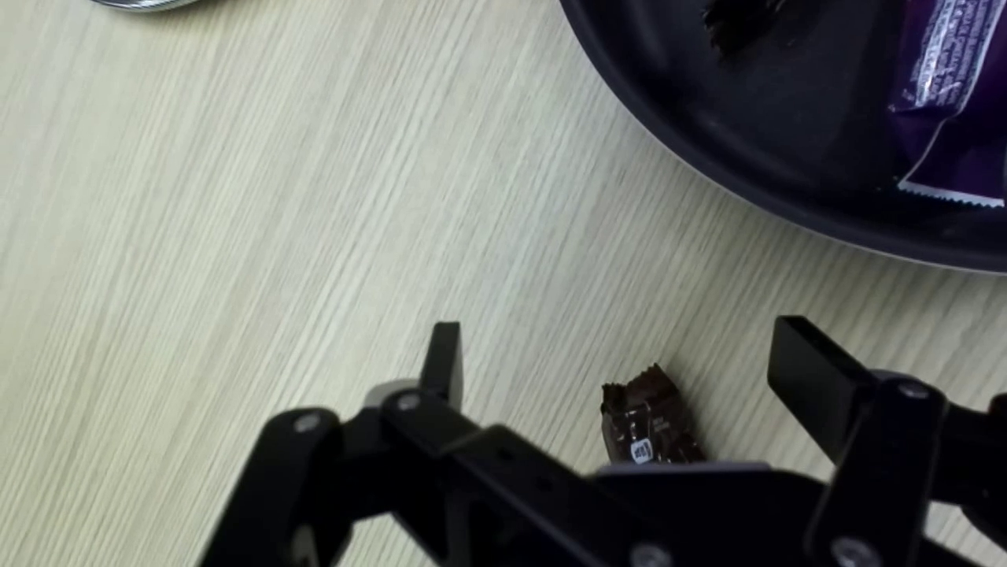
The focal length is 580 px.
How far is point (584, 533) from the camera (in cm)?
7.3
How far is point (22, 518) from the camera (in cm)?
33.9
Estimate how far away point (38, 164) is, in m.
0.359
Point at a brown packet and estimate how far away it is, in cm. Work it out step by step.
Location: (651, 417)
Edge pixels: (604, 439), (689, 408)
Span in pixels = √((689 − 604)² + (439 − 408)²) = 90 px
Real span ≈ 3.4 cm
Distance from the camera = focal length × real span / span in pixels = 580 × 3.4 / 90 = 21.9 cm
